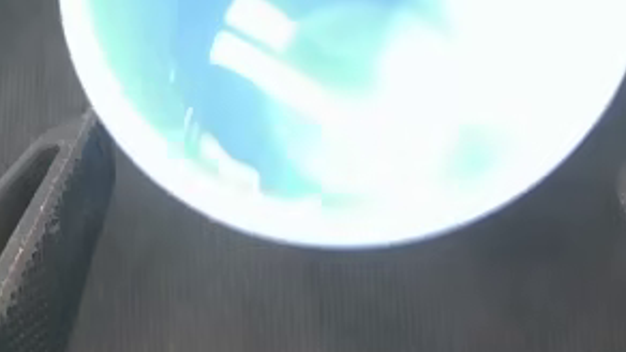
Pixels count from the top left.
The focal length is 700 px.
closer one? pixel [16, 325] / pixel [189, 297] Pixel [16, 325], I think.
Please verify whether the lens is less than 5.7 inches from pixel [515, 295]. No
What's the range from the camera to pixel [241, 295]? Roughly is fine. The depth is 8 inches.
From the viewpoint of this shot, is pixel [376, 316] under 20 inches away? Yes
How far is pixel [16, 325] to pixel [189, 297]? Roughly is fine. About 4 inches, straight-line.
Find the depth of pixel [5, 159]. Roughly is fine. Estimated at 8 inches.
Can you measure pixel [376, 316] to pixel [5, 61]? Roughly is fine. Just about 5 inches.
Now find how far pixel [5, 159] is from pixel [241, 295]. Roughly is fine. About 3 inches apart.
